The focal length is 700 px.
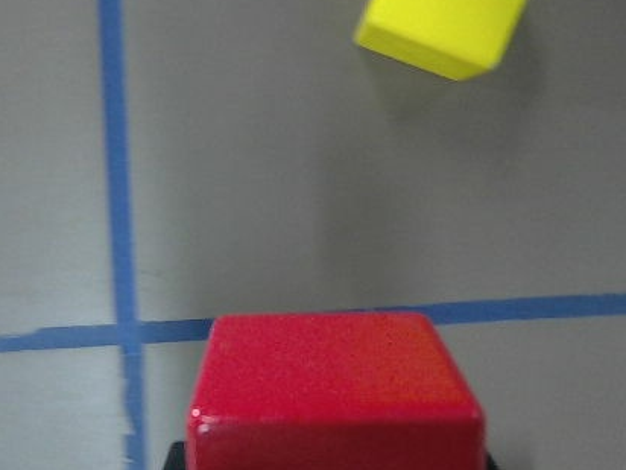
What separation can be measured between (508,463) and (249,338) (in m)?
0.21

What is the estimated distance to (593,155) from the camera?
311 mm

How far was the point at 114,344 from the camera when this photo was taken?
31.1 centimetres

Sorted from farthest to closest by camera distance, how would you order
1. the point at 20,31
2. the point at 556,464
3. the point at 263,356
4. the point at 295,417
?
the point at 556,464
the point at 20,31
the point at 263,356
the point at 295,417

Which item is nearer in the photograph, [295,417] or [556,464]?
[295,417]

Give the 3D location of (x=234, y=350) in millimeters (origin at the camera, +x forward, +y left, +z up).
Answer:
(151, 17, -25)

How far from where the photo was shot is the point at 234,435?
125 mm

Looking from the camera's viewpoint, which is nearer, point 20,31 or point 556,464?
point 20,31

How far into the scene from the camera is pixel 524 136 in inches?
12.15

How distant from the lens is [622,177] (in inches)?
12.31

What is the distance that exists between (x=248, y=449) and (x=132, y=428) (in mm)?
210

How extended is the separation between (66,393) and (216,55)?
0.16m

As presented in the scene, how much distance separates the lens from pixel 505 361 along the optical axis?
1.049 ft

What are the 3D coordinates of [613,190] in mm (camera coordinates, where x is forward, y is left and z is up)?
(313, -129, 19)

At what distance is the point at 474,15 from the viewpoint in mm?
253

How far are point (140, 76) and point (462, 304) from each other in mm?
172

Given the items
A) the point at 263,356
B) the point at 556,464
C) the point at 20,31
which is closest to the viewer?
the point at 263,356

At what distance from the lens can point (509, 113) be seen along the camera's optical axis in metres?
0.31

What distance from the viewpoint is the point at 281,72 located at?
0.30 metres

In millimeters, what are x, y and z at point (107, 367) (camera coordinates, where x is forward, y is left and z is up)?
(312, 92, -59)

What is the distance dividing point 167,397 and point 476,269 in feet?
0.49

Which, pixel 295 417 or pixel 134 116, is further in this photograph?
pixel 134 116
